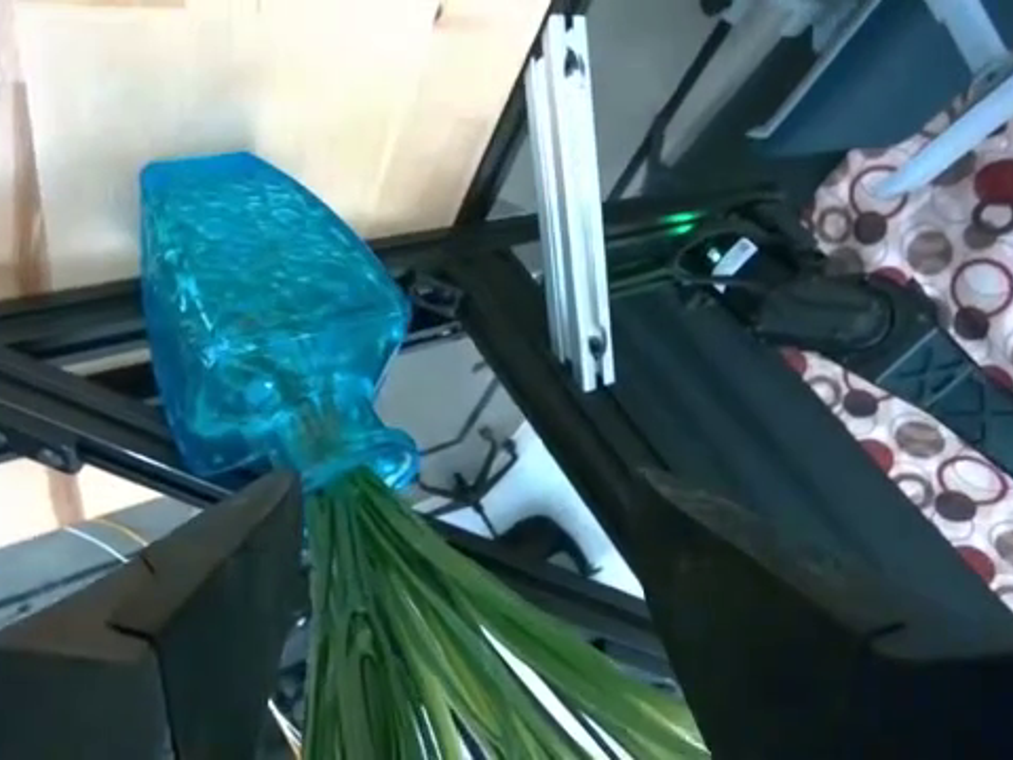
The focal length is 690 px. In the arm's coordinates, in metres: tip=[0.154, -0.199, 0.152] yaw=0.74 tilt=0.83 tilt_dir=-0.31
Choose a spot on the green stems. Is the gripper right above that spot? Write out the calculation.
Green stems: at (408, 613)
Going straight down, the gripper lands: above the image
Gap right in the image ≈ -0.013 m
Gap up in the image ≈ -0.049 m
Image right, in the arm's axes = (cos(yaw), sin(yaw)) = (cos(0.74), sin(0.74)) = (0.738, 0.674)
Image up, in the arm's axes = (-sin(yaw), cos(yaw)) = (-0.674, 0.738)
Move = gap right × image right + gap up × image up = -0.013 × (0.738, 0.674) + (-0.049) × (-0.674, 0.738) = (0.023, -0.045) m
Goal = tip + move = (0.154, -0.199) + (0.023, -0.045) = (0.177, -0.244) m
Distance to move = √(0.023² + (-0.045)²) = 0.051 m
Lined up (within 0.02 m)? 0.051 ≥ 0.02, so no
